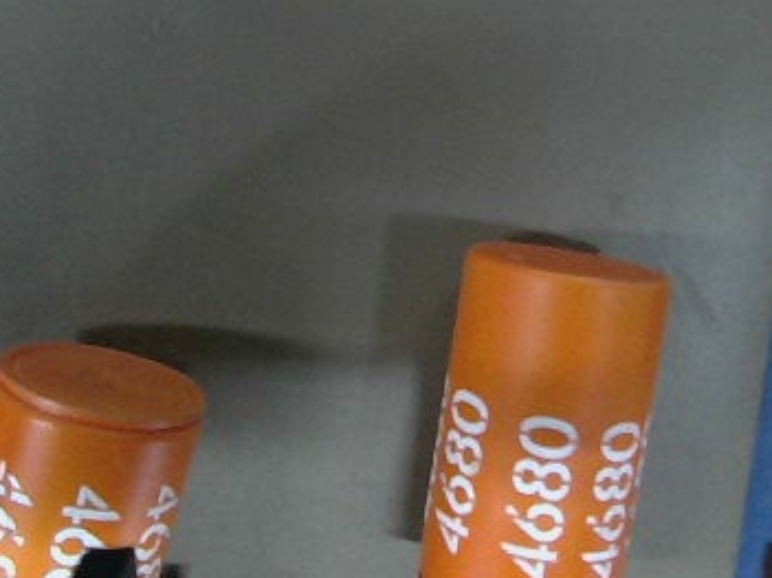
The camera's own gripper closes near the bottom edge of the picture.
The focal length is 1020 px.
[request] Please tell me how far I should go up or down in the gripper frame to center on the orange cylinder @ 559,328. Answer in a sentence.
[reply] The gripper should go 1.0 inches up.
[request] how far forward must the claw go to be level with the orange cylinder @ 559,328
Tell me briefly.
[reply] 1.9 inches forward.
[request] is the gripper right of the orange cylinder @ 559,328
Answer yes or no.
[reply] no
